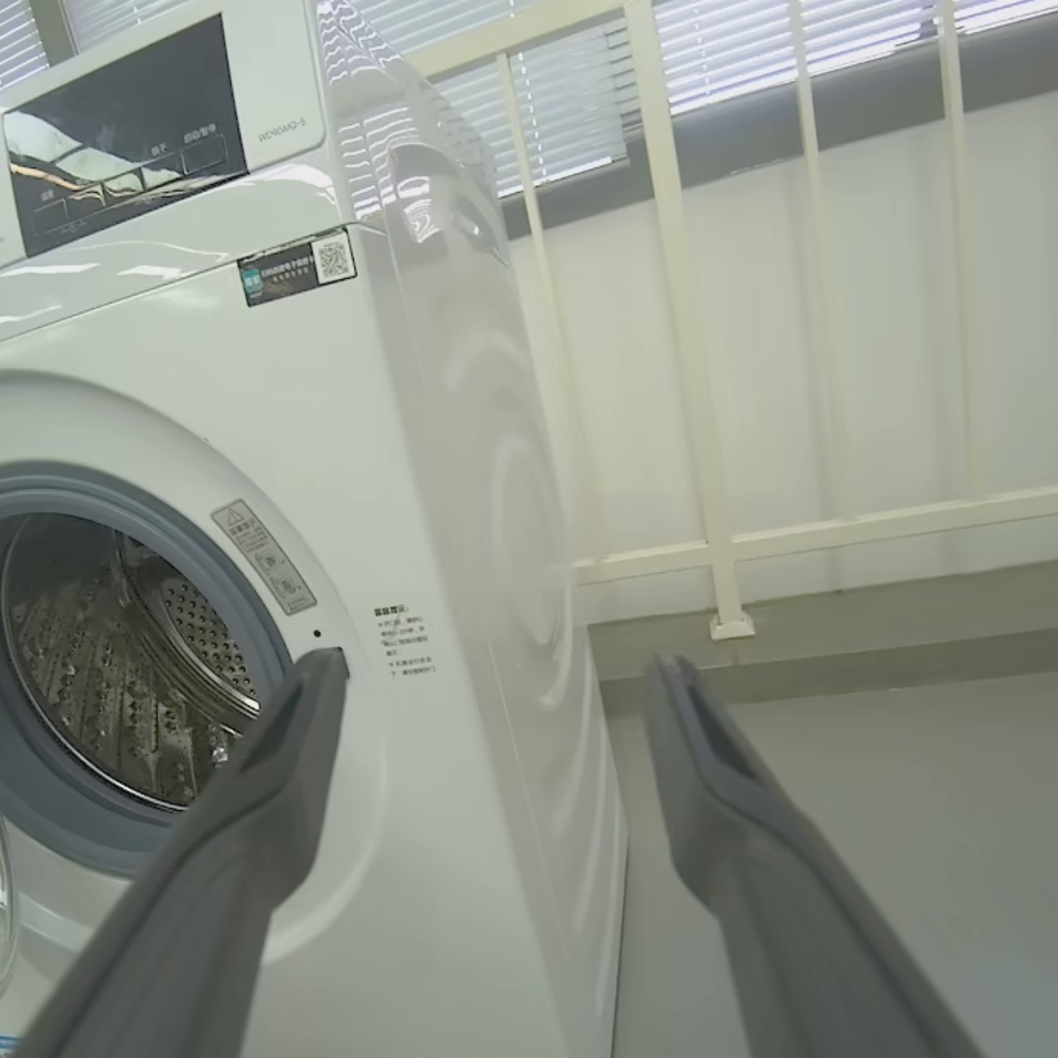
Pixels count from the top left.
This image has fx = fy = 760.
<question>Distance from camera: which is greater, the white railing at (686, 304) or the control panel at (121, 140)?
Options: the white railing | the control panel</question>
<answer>the white railing</answer>
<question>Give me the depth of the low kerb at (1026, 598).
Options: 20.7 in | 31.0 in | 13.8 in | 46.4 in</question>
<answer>46.4 in</answer>
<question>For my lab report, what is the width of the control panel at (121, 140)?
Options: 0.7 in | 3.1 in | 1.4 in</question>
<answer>3.1 in</answer>
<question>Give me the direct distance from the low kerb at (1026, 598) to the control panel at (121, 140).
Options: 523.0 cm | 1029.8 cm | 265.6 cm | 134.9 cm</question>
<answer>134.9 cm</answer>
